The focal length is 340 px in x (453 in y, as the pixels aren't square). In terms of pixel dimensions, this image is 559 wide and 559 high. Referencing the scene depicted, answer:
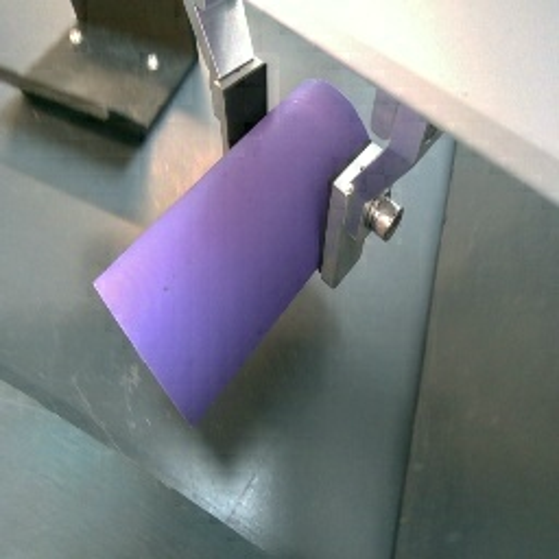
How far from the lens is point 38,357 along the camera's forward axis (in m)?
0.180

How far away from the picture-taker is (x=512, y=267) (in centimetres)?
15.5

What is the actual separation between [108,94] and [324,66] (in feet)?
0.564

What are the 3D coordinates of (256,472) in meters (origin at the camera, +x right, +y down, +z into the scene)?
(-0.008, 0.066, 0.155)

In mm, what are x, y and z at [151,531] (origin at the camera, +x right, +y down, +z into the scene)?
(-46, 71, 127)

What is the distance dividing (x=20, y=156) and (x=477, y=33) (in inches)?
11.32

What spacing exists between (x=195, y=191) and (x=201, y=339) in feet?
0.132

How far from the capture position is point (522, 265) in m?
0.151

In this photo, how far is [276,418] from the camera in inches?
6.49

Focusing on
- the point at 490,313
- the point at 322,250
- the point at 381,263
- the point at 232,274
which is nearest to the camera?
the point at 232,274

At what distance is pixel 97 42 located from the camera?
0.285m

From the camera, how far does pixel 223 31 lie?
4.76 inches

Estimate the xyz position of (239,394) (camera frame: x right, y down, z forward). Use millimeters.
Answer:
(-17, 43, 170)

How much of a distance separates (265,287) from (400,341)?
0.098m

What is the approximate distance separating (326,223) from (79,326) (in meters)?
0.144

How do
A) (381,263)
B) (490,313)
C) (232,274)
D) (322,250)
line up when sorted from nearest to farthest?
(232,274)
(322,250)
(490,313)
(381,263)

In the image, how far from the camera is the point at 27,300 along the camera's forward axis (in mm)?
194

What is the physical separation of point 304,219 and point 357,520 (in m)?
0.101

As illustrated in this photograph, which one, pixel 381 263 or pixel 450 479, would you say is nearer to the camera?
pixel 450 479

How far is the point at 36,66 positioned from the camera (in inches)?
10.80

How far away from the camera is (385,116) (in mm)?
103

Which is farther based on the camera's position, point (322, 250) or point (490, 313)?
point (490, 313)

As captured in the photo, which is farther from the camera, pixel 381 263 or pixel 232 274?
pixel 381 263
